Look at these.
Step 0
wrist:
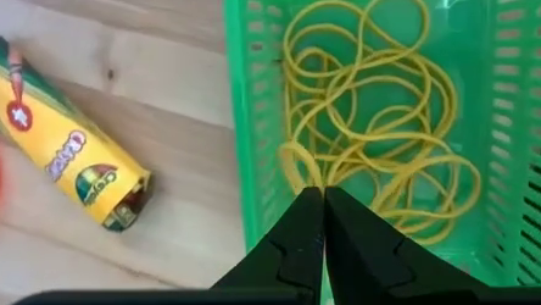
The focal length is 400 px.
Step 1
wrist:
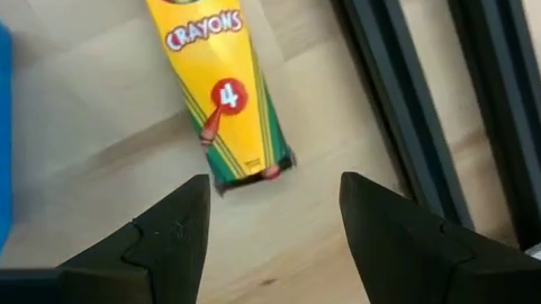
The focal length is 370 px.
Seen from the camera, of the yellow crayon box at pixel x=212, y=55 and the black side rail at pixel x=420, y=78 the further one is the black side rail.
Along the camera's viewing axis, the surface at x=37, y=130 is 0.15 m out.
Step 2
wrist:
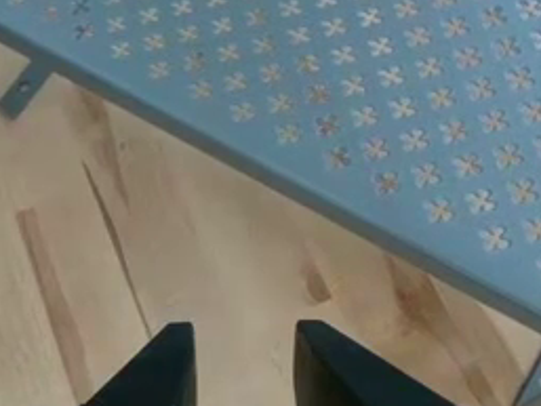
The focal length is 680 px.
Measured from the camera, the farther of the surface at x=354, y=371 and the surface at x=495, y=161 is the surface at x=495, y=161.
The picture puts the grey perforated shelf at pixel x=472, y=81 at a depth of 0.21 m.
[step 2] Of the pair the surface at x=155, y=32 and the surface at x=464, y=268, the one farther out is the surface at x=155, y=32.
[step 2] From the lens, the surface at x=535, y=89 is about 0.21 m away.
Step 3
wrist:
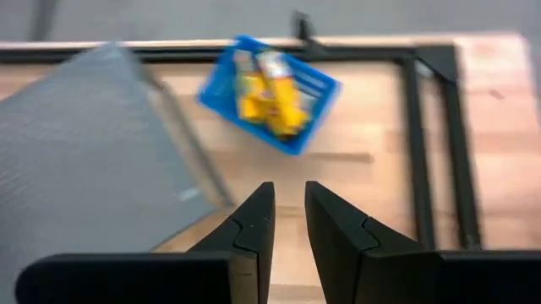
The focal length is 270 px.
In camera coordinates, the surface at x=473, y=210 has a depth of 0.36 m.
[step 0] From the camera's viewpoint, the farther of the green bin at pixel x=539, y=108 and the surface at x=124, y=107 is the surface at x=124, y=107.
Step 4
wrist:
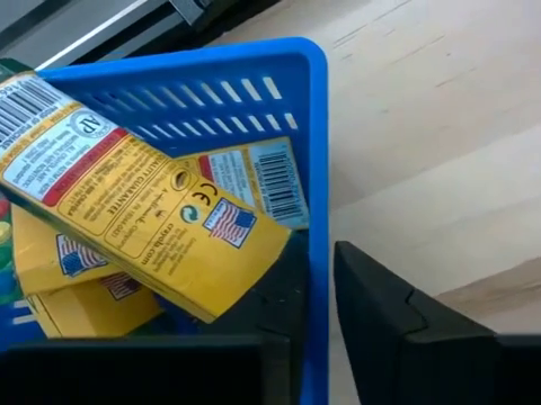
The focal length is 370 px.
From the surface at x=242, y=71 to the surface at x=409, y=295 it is 0.08 m.
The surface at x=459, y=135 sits 0.14 m from the camera.
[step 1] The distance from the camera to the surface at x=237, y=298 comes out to 0.19 m.
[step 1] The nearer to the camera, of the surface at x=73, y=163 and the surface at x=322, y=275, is the surface at x=73, y=163.
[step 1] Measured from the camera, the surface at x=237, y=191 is 0.18 m away.
